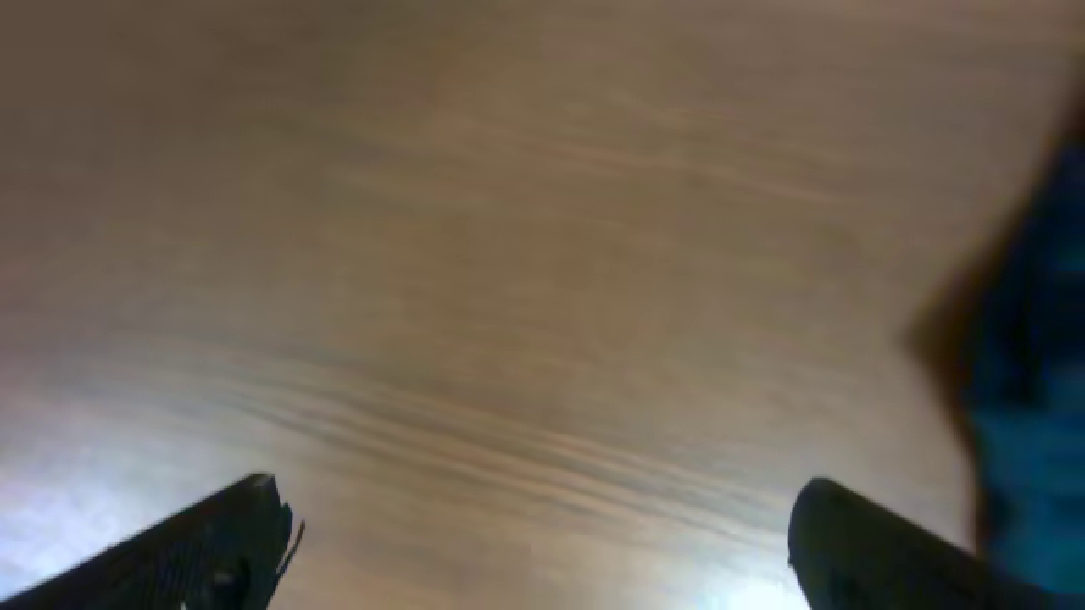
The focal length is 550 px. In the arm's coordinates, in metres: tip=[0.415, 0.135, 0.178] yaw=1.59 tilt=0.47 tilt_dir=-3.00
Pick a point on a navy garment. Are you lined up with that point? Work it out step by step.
Navy garment: pixel (1026, 356)
Going straight down, the gripper lands at: (562, 384)
Offset right in the image ≈ 0.202 m
Offset up in the image ≈ 0.017 m
Image right, in the arm's axes = (cos(yaw), sin(yaw)) = (cos(1.59), sin(1.59)) = (-0.019, 1.000)
Image up, in the arm's axes = (-sin(yaw), cos(yaw)) = (-1.000, -0.019)
Move = offset right × image right + offset up × image up = 0.202 × (-0.019, 1.000) + 0.017 × (-1.000, -0.019) = (-0.021, 0.202) m
Target = tip + move = (0.415, 0.135) + (-0.021, 0.202) = (0.394, 0.337) m
Distance to move = √((-0.021)² + 0.202²) = 0.203 m
Lined up (within 0.02 m)? 0.203 ≥ 0.02, so no
